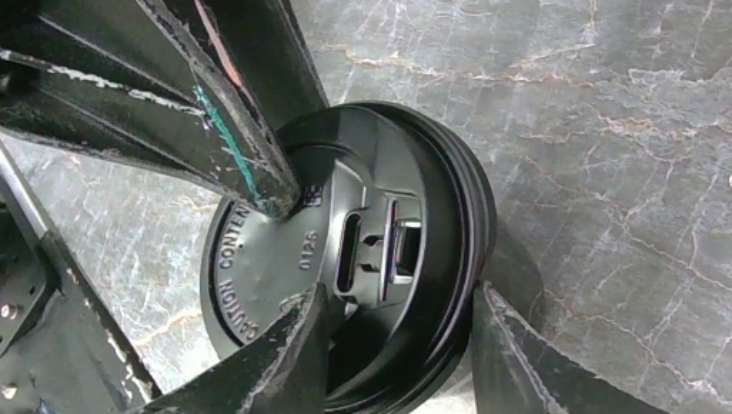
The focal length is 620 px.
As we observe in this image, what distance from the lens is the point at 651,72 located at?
0.23m

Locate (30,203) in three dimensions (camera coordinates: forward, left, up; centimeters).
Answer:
(47.3, 24.7, 0.2)

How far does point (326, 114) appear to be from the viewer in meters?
0.17

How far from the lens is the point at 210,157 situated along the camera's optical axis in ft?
0.53

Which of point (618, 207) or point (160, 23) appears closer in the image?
point (160, 23)

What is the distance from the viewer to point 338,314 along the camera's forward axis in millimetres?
149

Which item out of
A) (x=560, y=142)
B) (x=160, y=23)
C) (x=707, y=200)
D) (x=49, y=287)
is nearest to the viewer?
(x=160, y=23)

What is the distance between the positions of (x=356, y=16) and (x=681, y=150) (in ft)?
0.62

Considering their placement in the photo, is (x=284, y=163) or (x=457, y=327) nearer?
(x=457, y=327)

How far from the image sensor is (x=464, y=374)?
0.23 metres

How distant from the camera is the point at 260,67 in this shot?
183 mm

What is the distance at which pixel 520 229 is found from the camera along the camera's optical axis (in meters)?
0.24

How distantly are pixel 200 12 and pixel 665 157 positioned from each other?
166 mm

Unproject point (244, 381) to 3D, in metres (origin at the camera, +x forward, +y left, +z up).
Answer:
(0.089, 0.017, -0.025)

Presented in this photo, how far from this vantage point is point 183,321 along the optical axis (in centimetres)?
33.4

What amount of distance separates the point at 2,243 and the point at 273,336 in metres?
0.41

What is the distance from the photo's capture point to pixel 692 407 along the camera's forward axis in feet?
0.60

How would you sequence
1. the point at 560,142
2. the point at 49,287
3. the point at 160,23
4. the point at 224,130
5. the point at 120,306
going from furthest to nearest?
the point at 49,287, the point at 120,306, the point at 560,142, the point at 224,130, the point at 160,23

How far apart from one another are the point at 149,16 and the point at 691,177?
0.18 meters

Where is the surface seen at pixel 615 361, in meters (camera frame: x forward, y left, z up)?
(0.202, -0.085, -0.053)

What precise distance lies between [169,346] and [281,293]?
0.649 feet

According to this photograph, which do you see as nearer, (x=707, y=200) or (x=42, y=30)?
(x=42, y=30)

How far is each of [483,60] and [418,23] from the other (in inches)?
1.86
